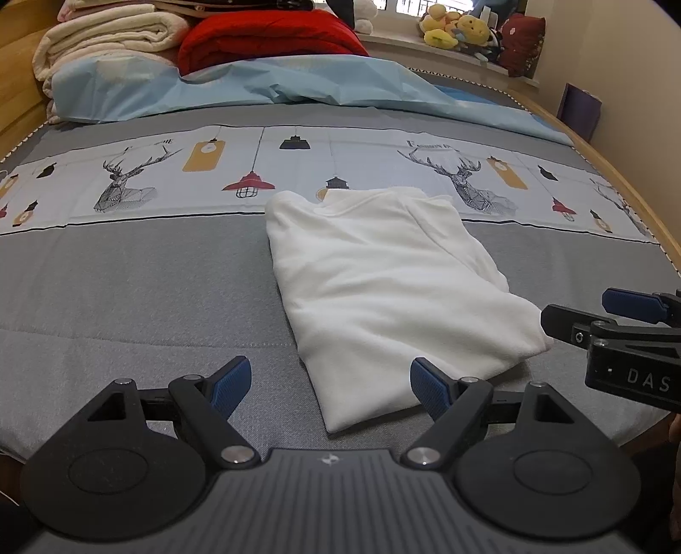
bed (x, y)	128,289
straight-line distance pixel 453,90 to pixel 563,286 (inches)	37.9
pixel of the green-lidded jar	Can't see any green-lidded jar.
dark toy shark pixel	Can't see any dark toy shark.
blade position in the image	Blade not visible.
